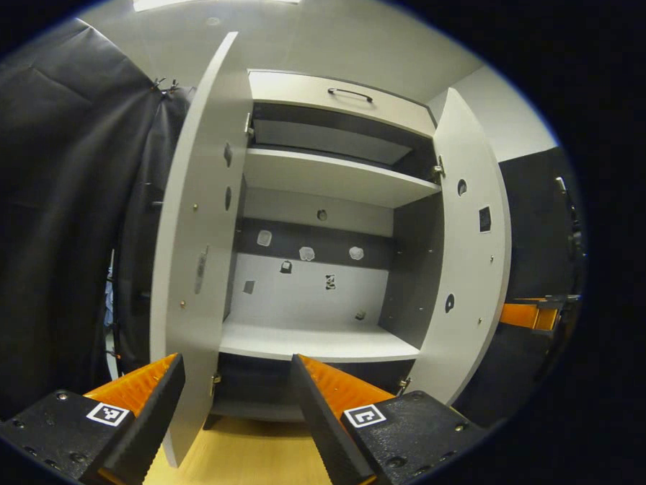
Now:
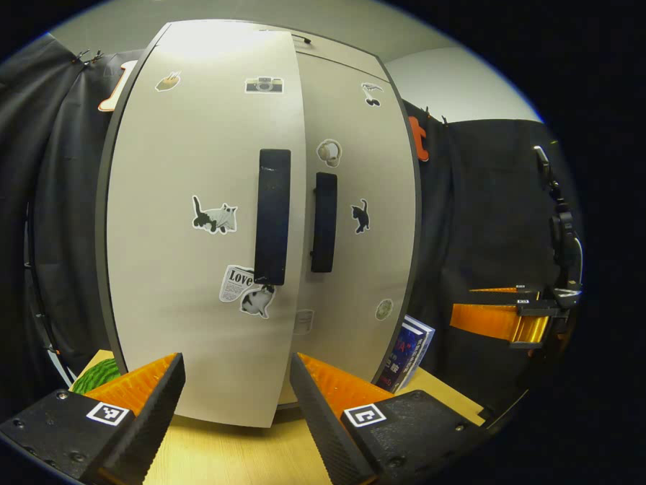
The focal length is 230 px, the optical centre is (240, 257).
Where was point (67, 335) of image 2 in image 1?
[133, 343]
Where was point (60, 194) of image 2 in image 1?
[148, 221]
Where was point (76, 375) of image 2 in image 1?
hidden
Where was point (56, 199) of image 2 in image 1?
[144, 225]
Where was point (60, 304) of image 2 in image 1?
[134, 315]
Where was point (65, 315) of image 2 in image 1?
[136, 326]
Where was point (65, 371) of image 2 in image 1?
[119, 374]
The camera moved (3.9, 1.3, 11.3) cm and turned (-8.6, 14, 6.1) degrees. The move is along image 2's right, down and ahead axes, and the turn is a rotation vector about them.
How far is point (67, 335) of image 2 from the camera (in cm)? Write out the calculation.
Match in image 1: (133, 343)
Lens distortion: too large to triangulate
Estimated depth: about 59.8 cm
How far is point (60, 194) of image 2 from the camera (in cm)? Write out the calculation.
Match in image 1: (148, 221)
Lens distortion: too large to triangulate
Estimated depth: about 54.6 cm
